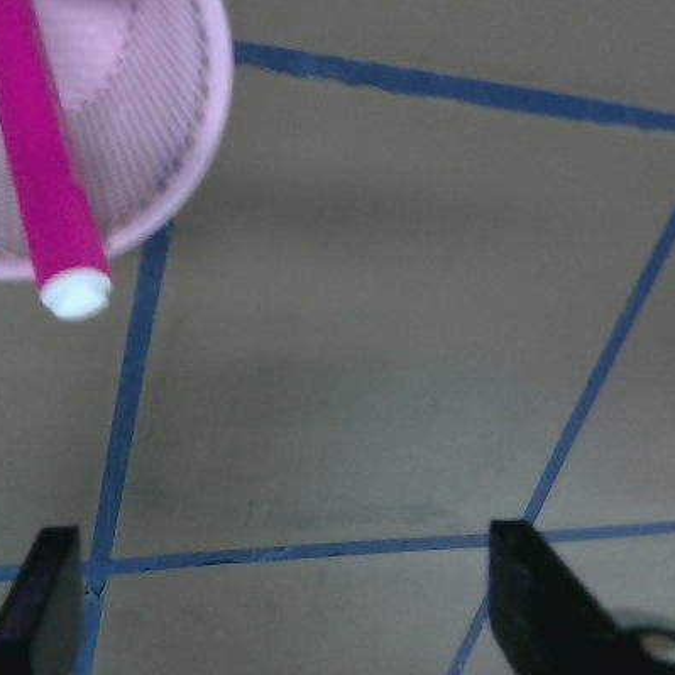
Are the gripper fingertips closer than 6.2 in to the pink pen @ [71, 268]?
yep
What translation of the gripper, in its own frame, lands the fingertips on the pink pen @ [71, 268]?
left 1.7 in; up 2.3 in; forward 0.3 in
